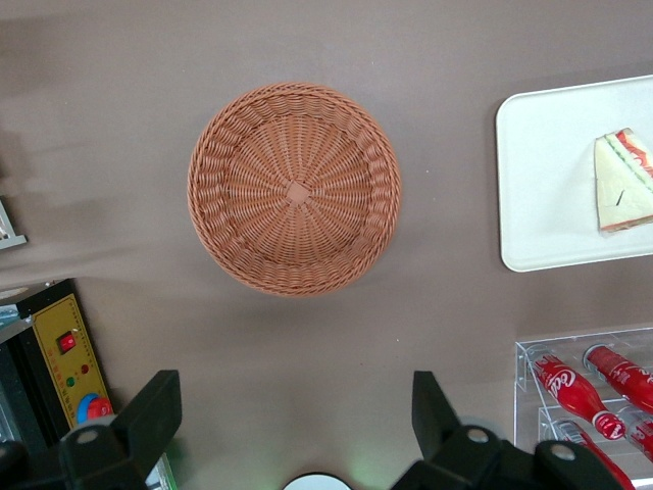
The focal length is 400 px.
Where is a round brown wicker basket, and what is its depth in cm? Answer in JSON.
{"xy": [296, 184], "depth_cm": 58.1}
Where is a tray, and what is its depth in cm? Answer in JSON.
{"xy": [547, 128], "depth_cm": 57.7}
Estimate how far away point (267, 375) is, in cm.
66.7
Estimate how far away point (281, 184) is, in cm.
58.2
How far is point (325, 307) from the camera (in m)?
0.640
